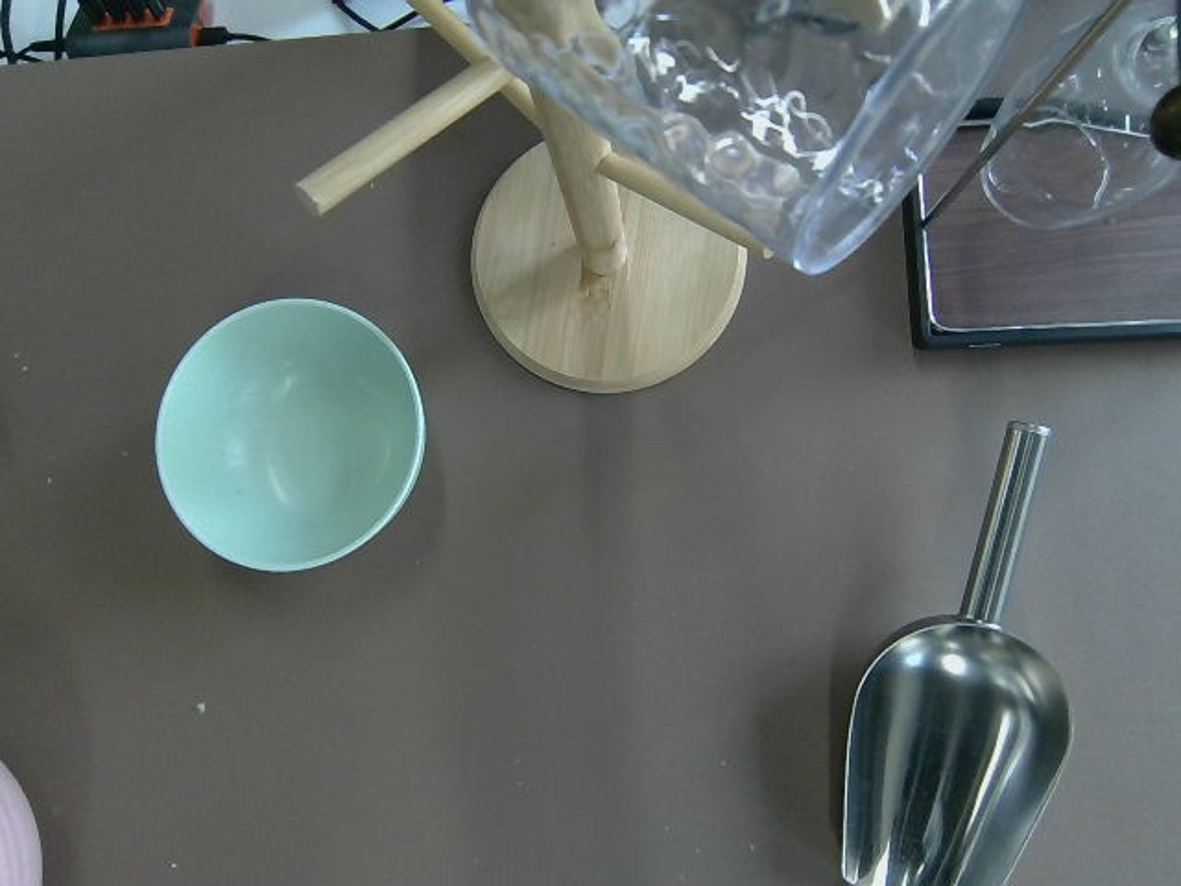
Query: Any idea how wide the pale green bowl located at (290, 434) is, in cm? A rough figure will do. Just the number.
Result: 14
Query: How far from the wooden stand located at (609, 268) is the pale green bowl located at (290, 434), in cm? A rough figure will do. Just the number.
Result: 19
